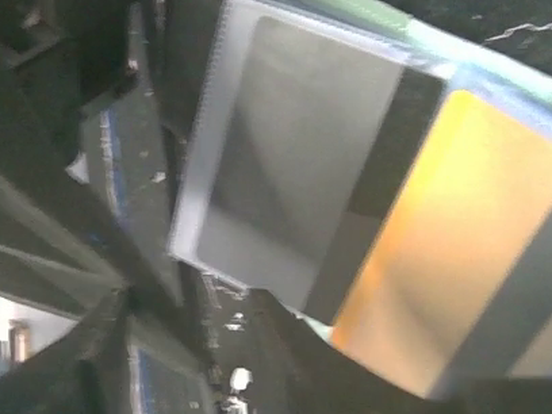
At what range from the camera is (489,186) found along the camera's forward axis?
0.139 m

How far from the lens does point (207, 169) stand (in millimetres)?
194

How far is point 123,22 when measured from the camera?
188 mm

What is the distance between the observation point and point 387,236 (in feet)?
0.539

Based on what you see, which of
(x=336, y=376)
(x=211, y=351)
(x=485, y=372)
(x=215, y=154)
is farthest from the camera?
(x=211, y=351)

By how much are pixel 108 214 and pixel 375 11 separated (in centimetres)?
9.8

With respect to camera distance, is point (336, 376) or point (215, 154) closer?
point (336, 376)

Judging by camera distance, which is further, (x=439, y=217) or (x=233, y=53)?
(x=233, y=53)

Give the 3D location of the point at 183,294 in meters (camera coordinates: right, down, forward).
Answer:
(-0.048, 0.045, 0.298)

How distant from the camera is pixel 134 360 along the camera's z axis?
1.137ft

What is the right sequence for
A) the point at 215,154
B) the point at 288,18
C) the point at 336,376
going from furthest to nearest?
the point at 215,154
the point at 288,18
the point at 336,376

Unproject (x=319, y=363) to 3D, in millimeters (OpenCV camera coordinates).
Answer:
(7, 25, 93)

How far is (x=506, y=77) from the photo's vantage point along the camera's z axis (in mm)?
143

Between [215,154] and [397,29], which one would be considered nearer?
[397,29]

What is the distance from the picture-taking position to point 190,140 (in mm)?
206

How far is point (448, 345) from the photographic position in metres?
0.147

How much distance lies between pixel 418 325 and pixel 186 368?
0.062m

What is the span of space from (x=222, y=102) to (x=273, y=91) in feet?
0.059

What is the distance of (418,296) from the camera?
0.512 ft

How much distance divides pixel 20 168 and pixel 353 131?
0.088 meters

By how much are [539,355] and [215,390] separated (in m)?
0.169

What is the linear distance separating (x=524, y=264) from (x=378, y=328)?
0.049 meters

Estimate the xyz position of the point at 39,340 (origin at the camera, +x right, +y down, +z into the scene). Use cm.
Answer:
(-23.8, 13.5, 56.3)
